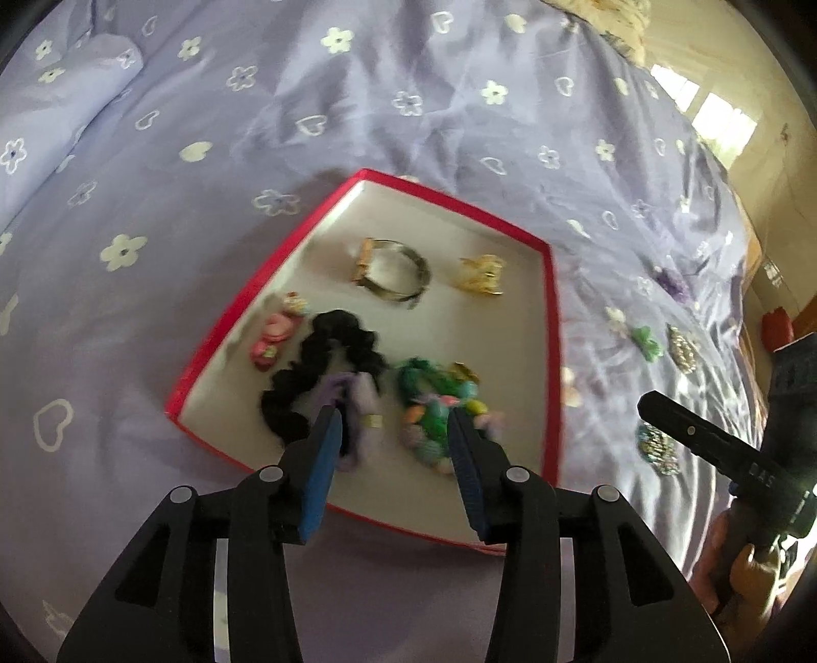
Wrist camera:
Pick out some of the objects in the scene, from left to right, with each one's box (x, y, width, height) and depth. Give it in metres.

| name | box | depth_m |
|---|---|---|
| red and white tray | [166, 170, 395, 377] | 0.238 |
| pink hair clip | [250, 292, 59, 80] | 0.183 |
| black scrunchie | [260, 310, 127, 136] | 0.187 |
| purple hair clip | [311, 372, 72, 99] | 0.145 |
| colorful beaded hair tie | [397, 358, 107, 116] | 0.193 |
| gold hair claw clip | [458, 254, 47, 41] | 0.242 |

